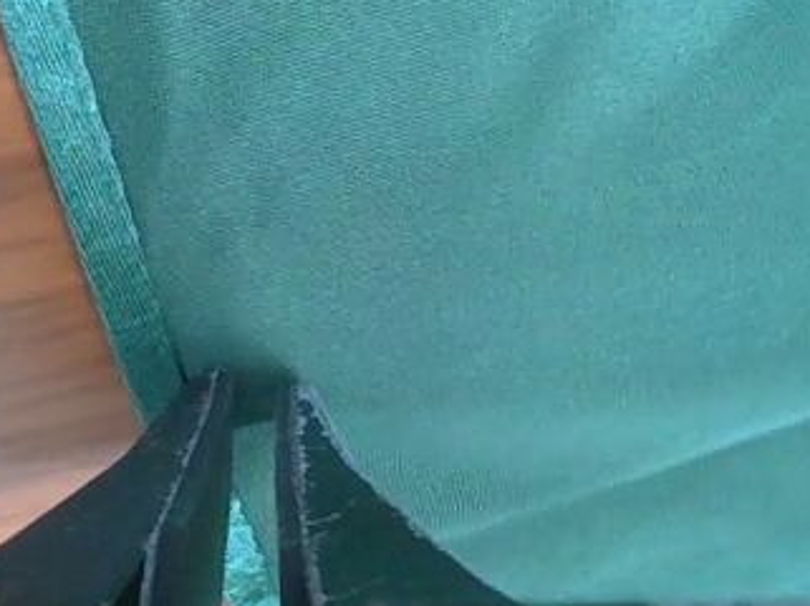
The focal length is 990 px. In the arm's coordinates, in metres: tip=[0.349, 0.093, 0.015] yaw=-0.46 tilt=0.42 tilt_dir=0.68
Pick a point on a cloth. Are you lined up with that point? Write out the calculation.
Cloth: at (551, 36)
Where the gripper would land: (249, 386)
Offset right in the picture ≈ 0.045 m
Offset up in the picture ≈ 0.051 m
Picture right, in the arm's axes = (cos(yaw), sin(yaw)) = (cos(-0.46), sin(-0.46)) = (0.896, -0.444)
Picture up, in the arm's axes = (-sin(yaw), cos(yaw)) = (0.444, 0.896)
Move = offset right * picture right + offset up * picture up = 0.045 * (0.896, -0.444) + 0.051 * (0.444, 0.896) = (0.063, 0.026) m
Target = tip + move = (0.349, 0.093) + (0.063, 0.026) = (0.412, 0.119) m
Length of the move = sqrt(0.063^2 + 0.026^2) = 0.068 m
Lined up (within 0.02 m)? 0.068 >= 0.02, so no
